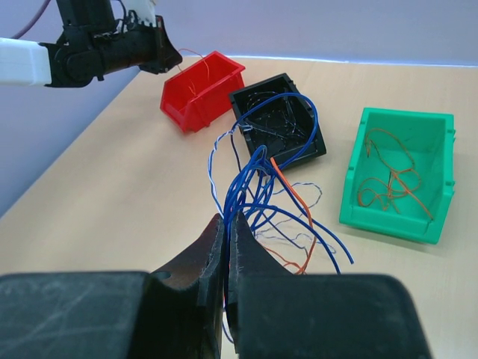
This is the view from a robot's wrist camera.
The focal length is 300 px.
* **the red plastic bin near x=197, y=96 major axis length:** 19.1 centimeters.
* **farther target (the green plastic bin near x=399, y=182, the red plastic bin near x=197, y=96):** The red plastic bin.
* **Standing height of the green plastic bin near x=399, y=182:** 7.9 centimeters.
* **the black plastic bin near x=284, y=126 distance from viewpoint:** 55.1 centimeters.
